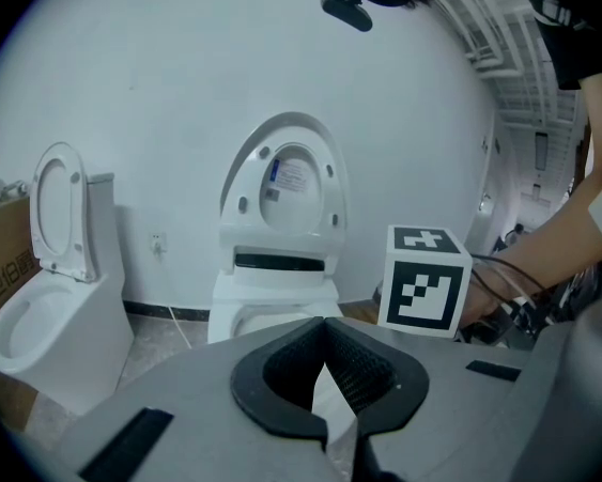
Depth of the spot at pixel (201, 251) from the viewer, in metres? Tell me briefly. Looking through the camera, the spot at pixel (201, 251) is about 0.641 m away.
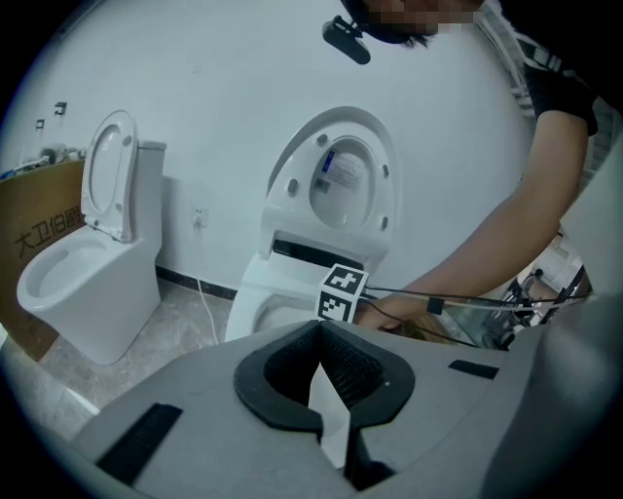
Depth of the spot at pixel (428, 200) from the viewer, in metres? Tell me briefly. Looking through the camera, the spot at pixel (428, 200) is about 0.626 m away.
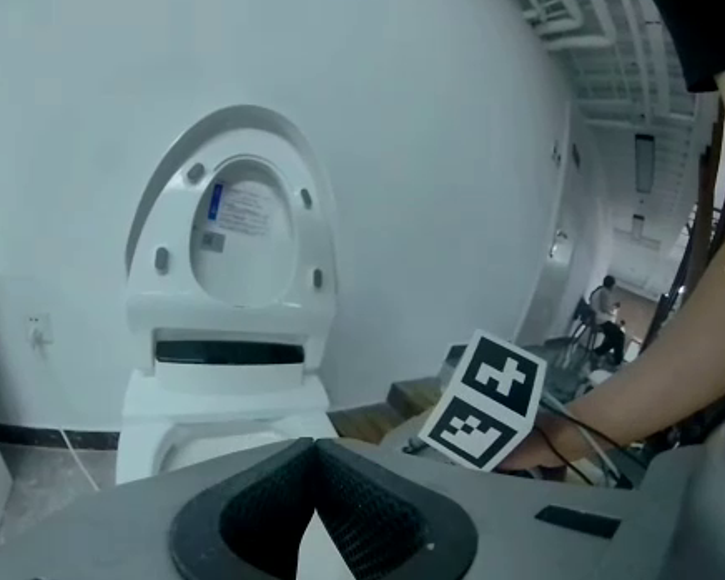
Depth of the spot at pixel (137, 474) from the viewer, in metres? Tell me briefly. Looking through the camera, the spot at pixel (137, 474) is about 0.206 m away.
